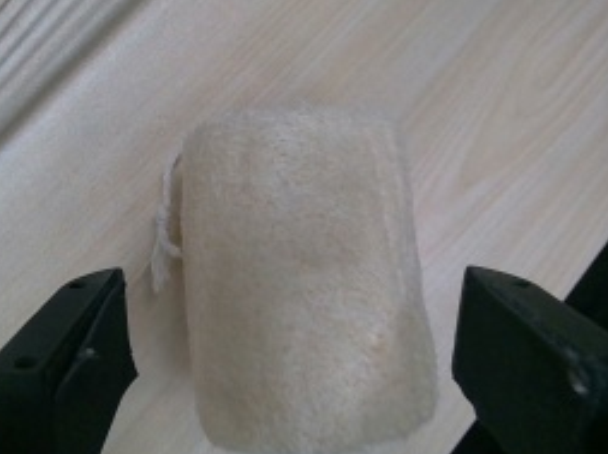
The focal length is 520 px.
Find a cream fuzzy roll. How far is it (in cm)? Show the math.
Position in the image: (311, 342)
Edges: (269, 111), (323, 452)
Size in pixels = sqrt((323 - 269)**2 + (452 - 111)**2) = 345 px
Physical size ~ 7.5 cm
Depth = focal length * physical size / size in pixels = 520 * 7.5 / 345 = 11.3 cm
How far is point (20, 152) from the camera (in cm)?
14.5
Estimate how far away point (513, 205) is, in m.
0.20
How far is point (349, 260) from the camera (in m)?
0.12
